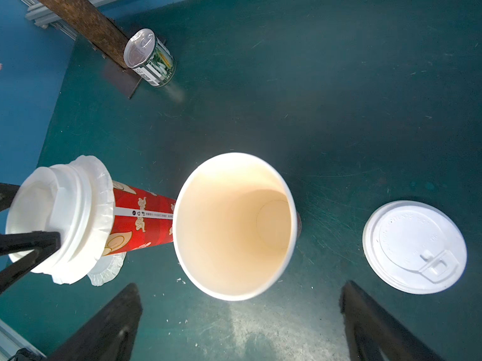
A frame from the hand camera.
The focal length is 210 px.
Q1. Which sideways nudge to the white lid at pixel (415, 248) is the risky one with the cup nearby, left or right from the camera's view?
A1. left

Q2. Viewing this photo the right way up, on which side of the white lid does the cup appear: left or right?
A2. left

